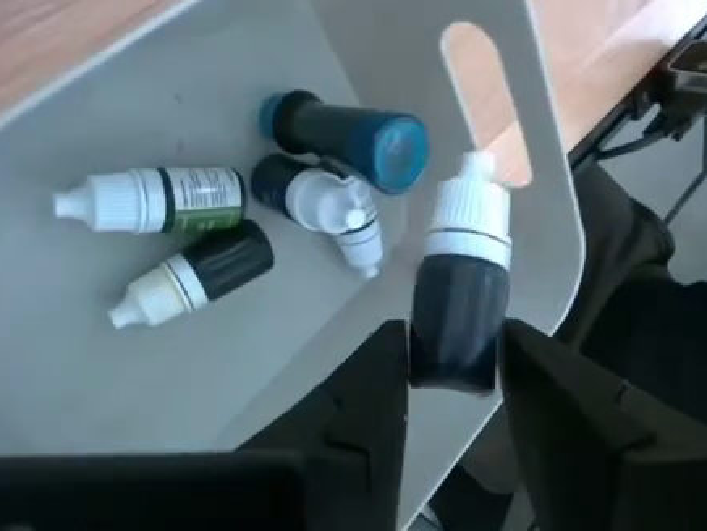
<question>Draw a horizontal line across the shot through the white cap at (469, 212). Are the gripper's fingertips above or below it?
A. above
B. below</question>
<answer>B</answer>
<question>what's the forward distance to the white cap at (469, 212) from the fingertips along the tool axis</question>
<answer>0.005 m.</answer>
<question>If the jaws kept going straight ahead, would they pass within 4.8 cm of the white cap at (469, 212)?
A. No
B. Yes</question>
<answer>B</answer>
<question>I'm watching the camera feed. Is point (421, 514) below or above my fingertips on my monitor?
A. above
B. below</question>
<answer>B</answer>
